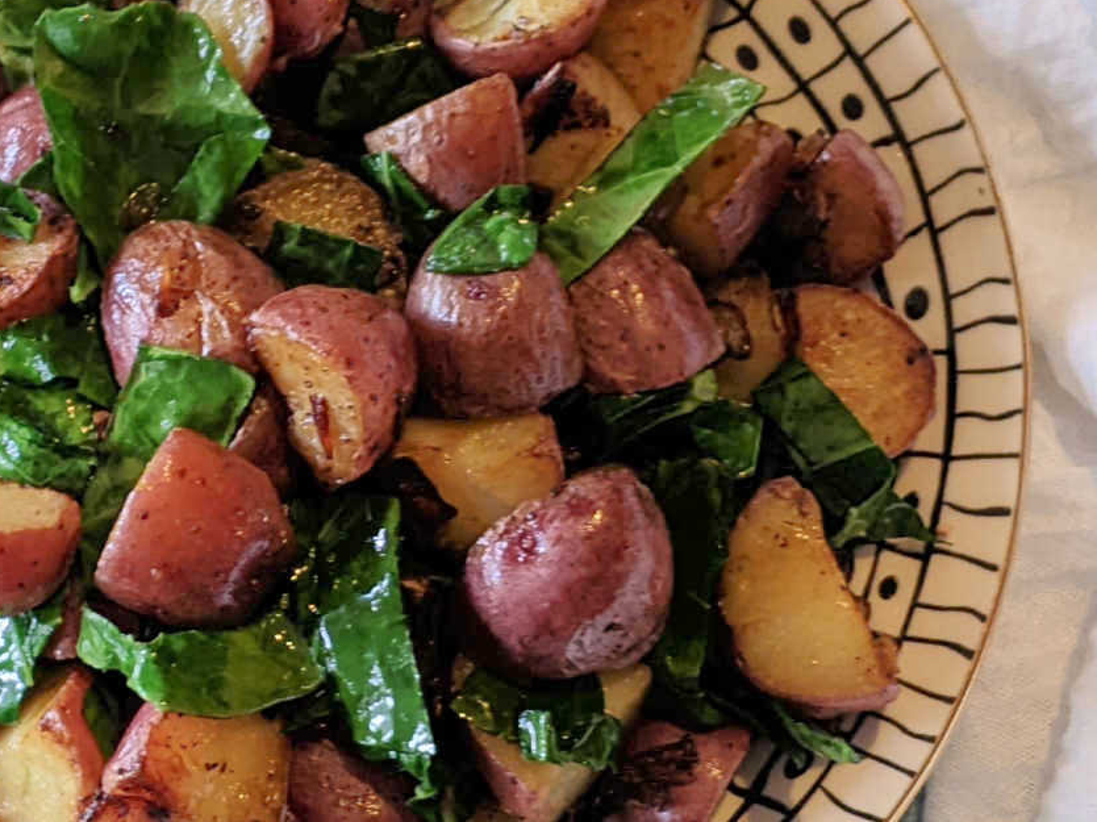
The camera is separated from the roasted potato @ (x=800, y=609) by 31.4 cm.
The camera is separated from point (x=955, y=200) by 33.0 cm.
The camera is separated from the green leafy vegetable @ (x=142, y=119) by 32.7 cm.
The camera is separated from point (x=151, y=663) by 29.4 cm.
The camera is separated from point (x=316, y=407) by 29.9 cm.
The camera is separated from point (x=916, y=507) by 33.1 cm.
